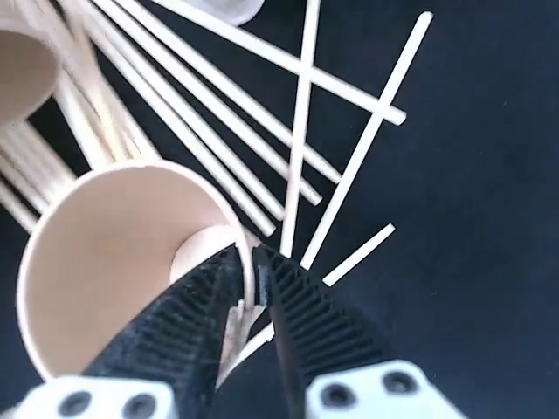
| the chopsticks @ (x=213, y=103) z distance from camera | 195 millimeters |
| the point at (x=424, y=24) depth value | 201 millimeters |
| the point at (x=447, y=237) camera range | 227 millimeters |
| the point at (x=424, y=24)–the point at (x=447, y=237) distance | 116 millimeters |
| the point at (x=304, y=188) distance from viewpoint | 206 millimeters |
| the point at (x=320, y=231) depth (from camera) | 214 millimeters |
